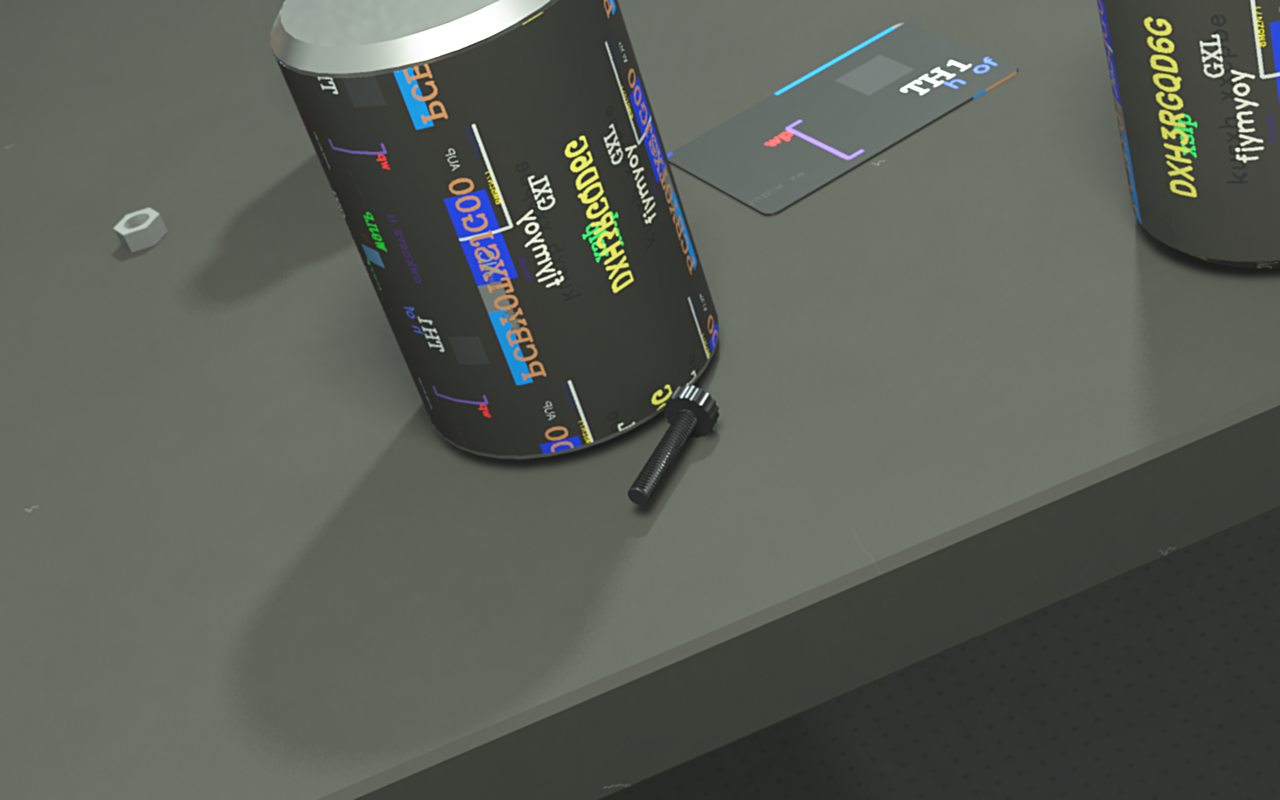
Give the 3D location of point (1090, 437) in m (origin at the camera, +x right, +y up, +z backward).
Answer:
(0.094, -0.008, -0.431)

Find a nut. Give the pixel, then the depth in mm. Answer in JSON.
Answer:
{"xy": [140, 230], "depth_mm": 623}

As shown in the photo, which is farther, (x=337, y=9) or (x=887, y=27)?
(x=887, y=27)

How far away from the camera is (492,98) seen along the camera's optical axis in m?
0.422

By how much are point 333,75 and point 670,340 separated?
0.099m

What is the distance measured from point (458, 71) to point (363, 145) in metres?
0.029

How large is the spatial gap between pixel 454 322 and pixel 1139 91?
0.514 ft

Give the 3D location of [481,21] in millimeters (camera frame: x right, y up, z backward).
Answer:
(-32, 76, -416)

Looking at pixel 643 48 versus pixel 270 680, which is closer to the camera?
pixel 270 680

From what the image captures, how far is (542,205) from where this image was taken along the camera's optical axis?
0.438 m

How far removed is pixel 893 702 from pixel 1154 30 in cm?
133.6

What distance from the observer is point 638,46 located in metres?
0.643

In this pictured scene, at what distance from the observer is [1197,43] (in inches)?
16.78

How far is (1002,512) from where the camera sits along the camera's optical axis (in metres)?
0.421

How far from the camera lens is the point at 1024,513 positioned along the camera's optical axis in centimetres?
42.1

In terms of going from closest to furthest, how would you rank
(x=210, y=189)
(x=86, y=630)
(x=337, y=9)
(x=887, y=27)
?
(x=337, y=9), (x=86, y=630), (x=887, y=27), (x=210, y=189)

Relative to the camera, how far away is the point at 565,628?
42.9 cm

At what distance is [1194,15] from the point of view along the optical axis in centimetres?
42.2

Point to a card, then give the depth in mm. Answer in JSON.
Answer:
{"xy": [839, 117], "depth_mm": 569}
